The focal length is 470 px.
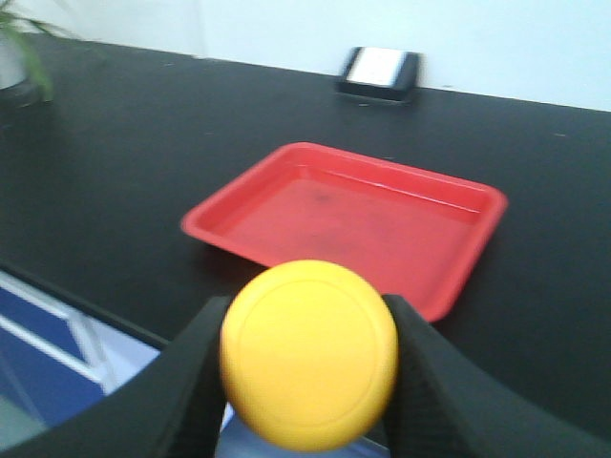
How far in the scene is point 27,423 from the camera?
1.29 metres

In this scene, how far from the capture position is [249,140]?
0.83m

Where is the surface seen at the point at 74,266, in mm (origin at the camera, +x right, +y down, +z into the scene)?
(-279, 65, 581)

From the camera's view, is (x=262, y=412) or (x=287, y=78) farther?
(x=287, y=78)

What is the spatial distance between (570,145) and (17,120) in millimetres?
1022

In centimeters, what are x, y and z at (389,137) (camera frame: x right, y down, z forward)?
(14.6, -13.0, 80.7)

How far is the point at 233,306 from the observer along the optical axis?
105mm

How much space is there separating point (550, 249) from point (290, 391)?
1.760ft

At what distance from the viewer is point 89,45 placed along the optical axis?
4.606ft

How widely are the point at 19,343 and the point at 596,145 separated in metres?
1.03

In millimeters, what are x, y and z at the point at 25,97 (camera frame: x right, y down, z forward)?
(-619, -258, 1060)

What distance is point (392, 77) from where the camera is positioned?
931 mm

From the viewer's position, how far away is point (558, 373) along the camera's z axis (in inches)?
16.49

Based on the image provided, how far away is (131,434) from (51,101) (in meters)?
1.15

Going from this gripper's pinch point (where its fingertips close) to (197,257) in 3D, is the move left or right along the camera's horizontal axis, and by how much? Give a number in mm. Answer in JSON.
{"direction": "left", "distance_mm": 131}

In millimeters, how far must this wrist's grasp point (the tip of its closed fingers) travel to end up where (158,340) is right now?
399

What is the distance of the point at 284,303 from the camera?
10.3cm

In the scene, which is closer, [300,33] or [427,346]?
[427,346]

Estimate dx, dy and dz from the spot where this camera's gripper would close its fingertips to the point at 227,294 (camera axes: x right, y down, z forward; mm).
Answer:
(-85, 59, 402)

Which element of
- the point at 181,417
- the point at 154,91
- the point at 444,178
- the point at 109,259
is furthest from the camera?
the point at 154,91

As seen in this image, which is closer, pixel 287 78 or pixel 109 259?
pixel 109 259

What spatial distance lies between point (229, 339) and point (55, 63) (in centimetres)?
140.6

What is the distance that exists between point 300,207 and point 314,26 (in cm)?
56.2

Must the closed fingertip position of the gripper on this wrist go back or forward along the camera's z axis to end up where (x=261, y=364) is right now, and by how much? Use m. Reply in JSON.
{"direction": "back", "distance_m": 0.023}

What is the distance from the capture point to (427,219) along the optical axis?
60.7 centimetres

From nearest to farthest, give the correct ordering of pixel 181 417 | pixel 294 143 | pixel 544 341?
pixel 181 417 < pixel 544 341 < pixel 294 143

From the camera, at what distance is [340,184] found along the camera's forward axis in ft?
2.25
